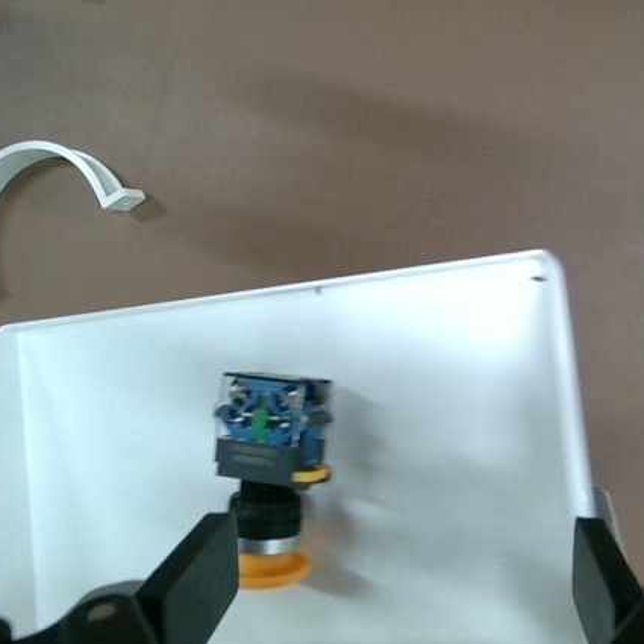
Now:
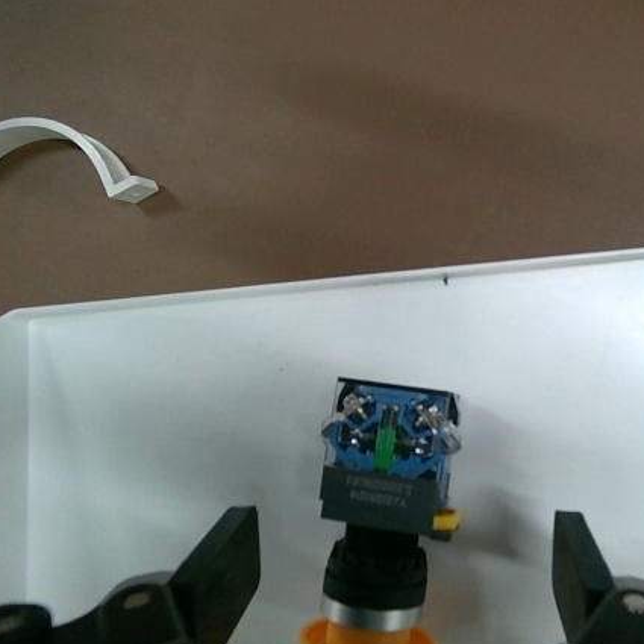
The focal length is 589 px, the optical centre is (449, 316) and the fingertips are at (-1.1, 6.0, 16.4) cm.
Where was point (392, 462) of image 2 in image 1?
[265, 433]
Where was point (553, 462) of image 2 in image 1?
[399, 430]
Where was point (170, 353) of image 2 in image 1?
[121, 355]
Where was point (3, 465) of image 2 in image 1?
[2, 450]
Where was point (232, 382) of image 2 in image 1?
[167, 375]
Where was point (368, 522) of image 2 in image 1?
[249, 477]
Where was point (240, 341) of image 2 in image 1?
[171, 343]
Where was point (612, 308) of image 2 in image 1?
[444, 307]
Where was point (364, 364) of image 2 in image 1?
[261, 357]
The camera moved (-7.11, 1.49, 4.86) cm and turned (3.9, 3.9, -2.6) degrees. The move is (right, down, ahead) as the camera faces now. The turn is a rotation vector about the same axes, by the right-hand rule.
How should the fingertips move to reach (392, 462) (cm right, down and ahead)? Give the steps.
In image 1: (265, 433)
Lens distortion: small
Without the rotation = (265, 433) rotated by (-3.9, -3.9, 2.6) degrees = (210, 469)
Shift in x = 210 - 392 = -182 px
Pixels from centre = 210 - 449 = -239 px
Depth = (focal length * move right - pixels from centre * move ahead) / shift = (589 * (-7.11) - (-239) * 4.86) / (-182) = (-4187.79 - (-1161.54)) / (-182) = -3026.25 / (-182) = 16.6 cm
Right of the camera = (x - centre x) * depth / focal length = (392 - 449) * 16.6 / 589 = -1.6 cm
Down from the camera = (y - centre y) * depth / focal length = (462 - 316) * 16.6 / 589 = 4.1 cm
From the fingertips = (right, down, depth) - fingertips = (-1.6, 4.1, 16.6) - (-1.1, 6.0, 16.4) = (-0.5, -1.9, 0.2) cm
Between the fingers? maybe
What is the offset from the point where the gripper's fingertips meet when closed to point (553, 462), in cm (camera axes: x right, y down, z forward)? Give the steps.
In image 1: (399, 430)
Lens distortion: small
Without the rotation = (399, 430) rotated by (-3.9, -3.9, 2.6) degrees = (351, 470)
Shift in x = 351 - 553 = -202 px
Pixels from centre = 351 - 449 = -98 px
Depth = (focal length * move right - pixels from centre * move ahead) / shift = (589 * (-7.11) - (-98) * 4.86) / (-202) = (-4187.79 - (-476.28)) / (-202) = -3711.51 / (-202) = 18.4 cm
Right of the camera = (x - centre x) * depth / focal length = (553 - 449) * 18.4 / 589 = 3.2 cm
Down from the camera = (y - centre y) * depth / focal length = (462 - 316) * 18.4 / 589 = 4.6 cm
From the fingertips = (right, down, depth) - fingertips = (3.2, 4.6, 18.4) - (-1.1, 6.0, 16.4) = (4.3, -1.4, 2.0) cm
Between the fingers? no
